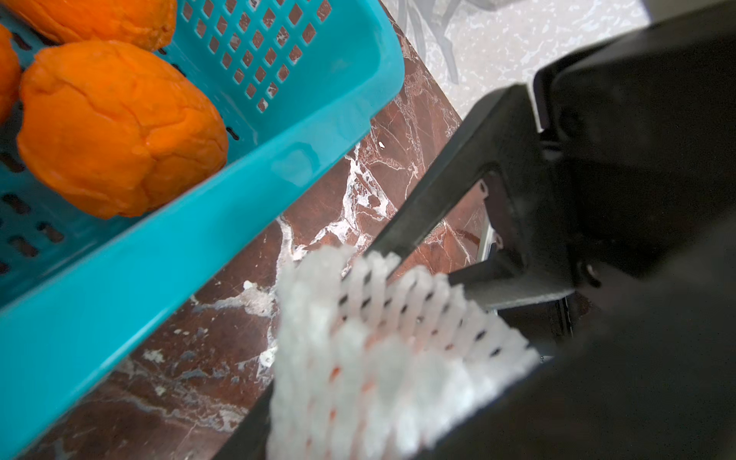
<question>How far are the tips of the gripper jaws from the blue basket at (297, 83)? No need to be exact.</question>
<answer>6 in</answer>
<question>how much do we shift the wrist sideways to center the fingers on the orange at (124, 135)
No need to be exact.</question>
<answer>left: 3 in</answer>
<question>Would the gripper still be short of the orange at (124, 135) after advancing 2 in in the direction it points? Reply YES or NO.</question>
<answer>NO</answer>
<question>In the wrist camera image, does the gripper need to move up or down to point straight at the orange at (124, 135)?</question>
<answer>up</answer>
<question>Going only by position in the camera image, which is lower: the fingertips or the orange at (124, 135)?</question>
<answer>the fingertips</answer>
